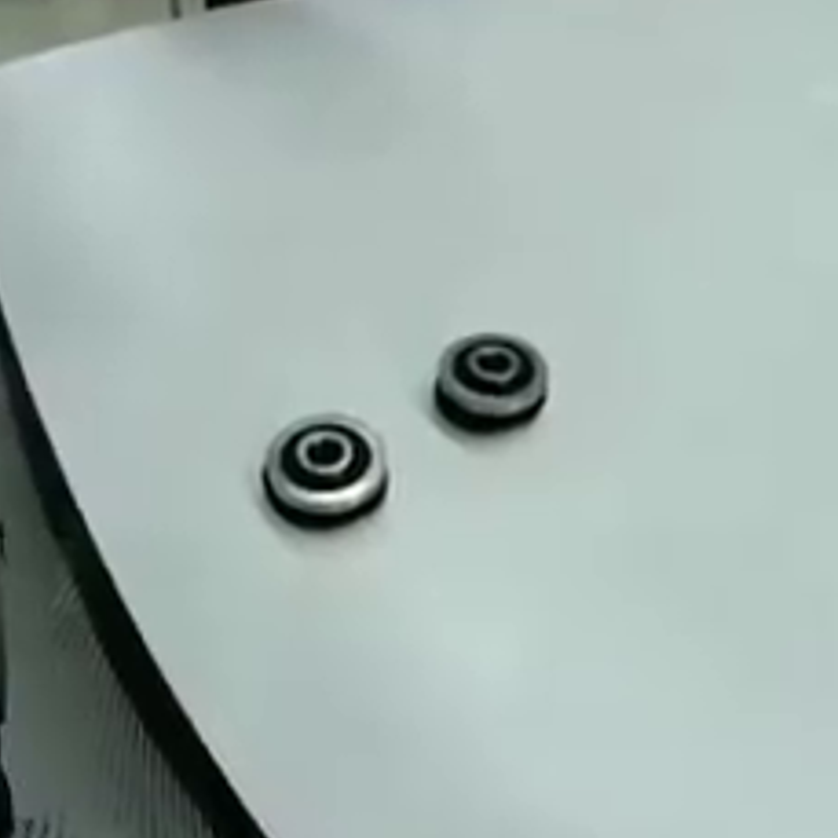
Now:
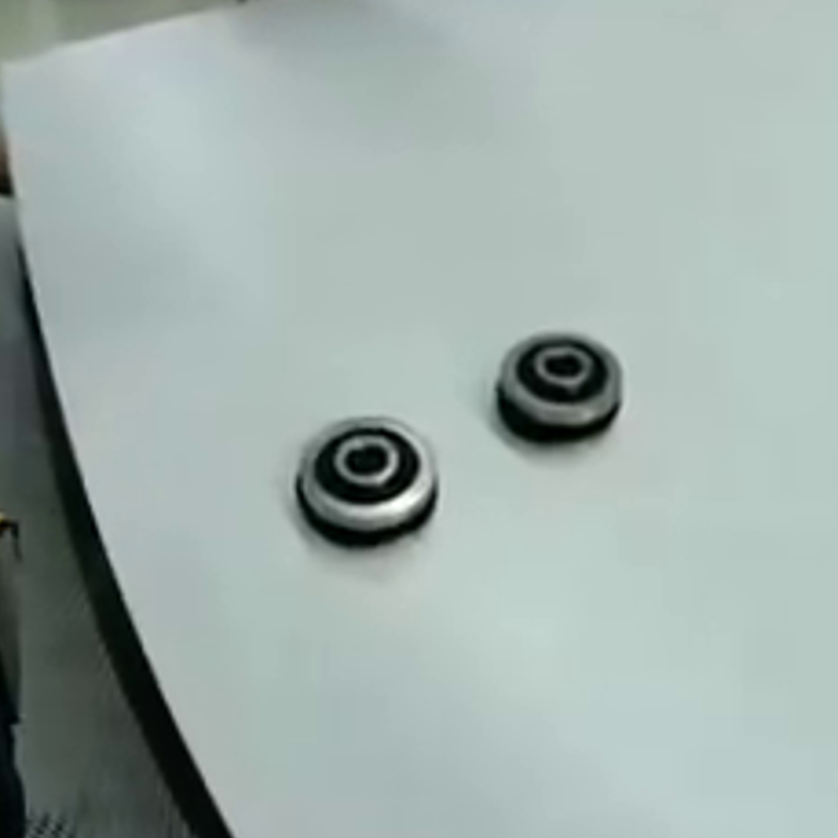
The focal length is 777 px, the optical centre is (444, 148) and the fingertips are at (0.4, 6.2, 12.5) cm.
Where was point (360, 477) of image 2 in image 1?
[319, 468]
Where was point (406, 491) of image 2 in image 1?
[360, 480]
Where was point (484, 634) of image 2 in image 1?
[437, 604]
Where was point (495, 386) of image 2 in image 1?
[434, 381]
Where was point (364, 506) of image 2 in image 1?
[323, 494]
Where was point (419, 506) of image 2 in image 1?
[371, 493]
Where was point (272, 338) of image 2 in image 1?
[228, 344]
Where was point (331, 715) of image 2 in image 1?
[308, 681]
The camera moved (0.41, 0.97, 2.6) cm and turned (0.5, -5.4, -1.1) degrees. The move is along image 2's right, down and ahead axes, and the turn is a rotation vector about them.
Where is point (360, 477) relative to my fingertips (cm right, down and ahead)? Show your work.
In image 1: (319, 468)
Lens distortion: too large to triangulate
Estimated depth: about 21.1 cm
Right of the camera: about -2.5 cm
Down from the camera: about 9.6 cm
Offset = (right, down, depth) - fingertips = (-2.5, 9.6, 21.1) - (0.4, 6.2, 12.5) = (-2.9, 3.4, 8.6) cm
Would closing now pinch that exact spot? no
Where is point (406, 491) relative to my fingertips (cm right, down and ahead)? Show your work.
In image 1: (360, 480)
Lens distortion: too large to triangulate
Estimated depth: about 21.0 cm
Right of the camera: about -1.1 cm
Down from the camera: about 10.0 cm
Offset = (right, down, depth) - fingertips = (-1.1, 10.0, 21.0) - (0.4, 6.2, 12.5) = (-1.5, 3.8, 8.5) cm
Would closing now pinch that exact spot? no
